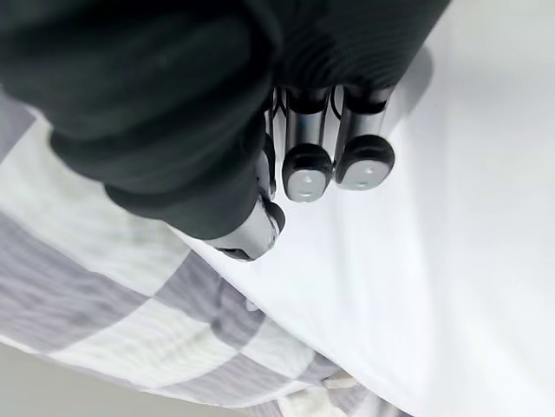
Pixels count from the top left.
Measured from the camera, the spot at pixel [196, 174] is 6.2cm away.
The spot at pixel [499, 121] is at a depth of 13.9cm.
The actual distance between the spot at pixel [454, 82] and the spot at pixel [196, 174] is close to 14.0cm.
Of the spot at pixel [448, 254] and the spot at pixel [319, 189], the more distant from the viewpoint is the spot at pixel [448, 254].
